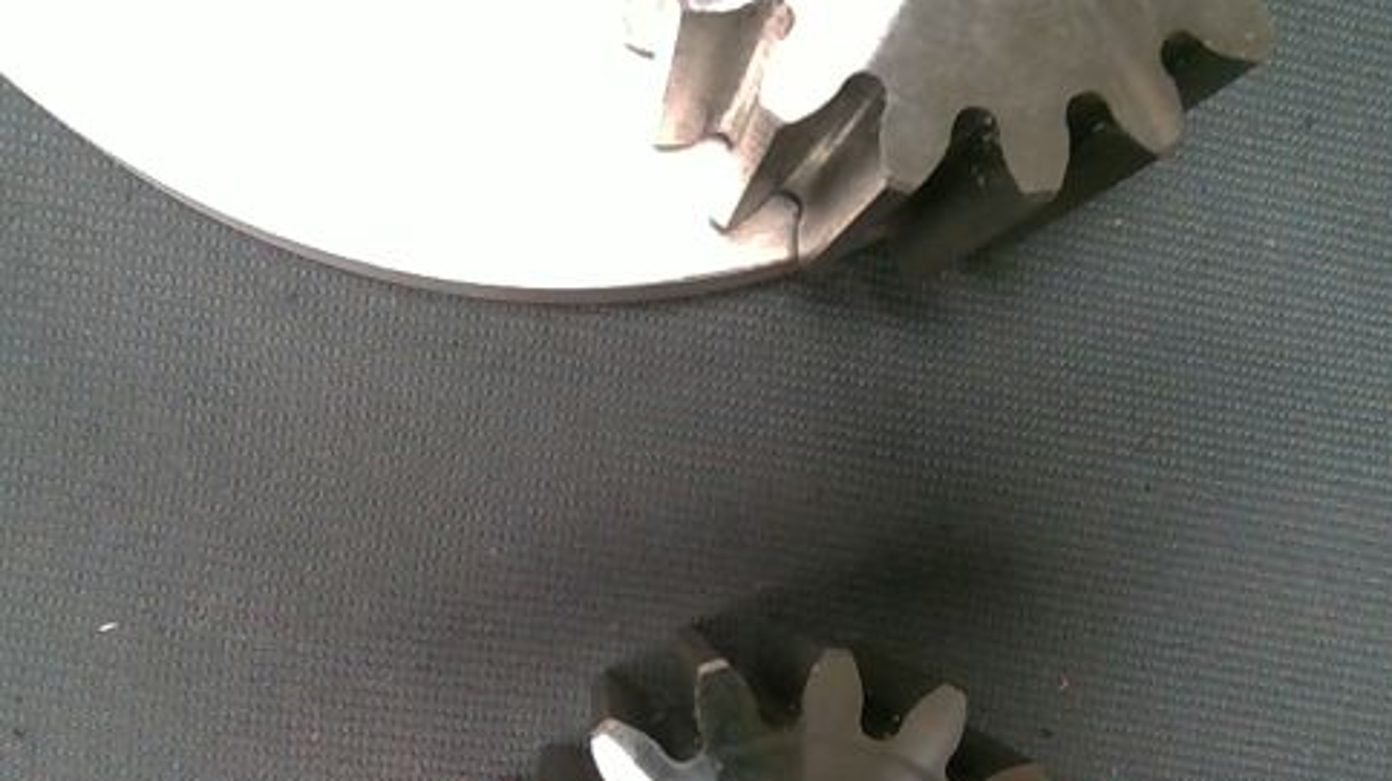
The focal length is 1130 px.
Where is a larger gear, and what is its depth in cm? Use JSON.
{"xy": [891, 30], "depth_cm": 6.7}
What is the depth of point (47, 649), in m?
0.098
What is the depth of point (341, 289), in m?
0.098
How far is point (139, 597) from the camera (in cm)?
9.8
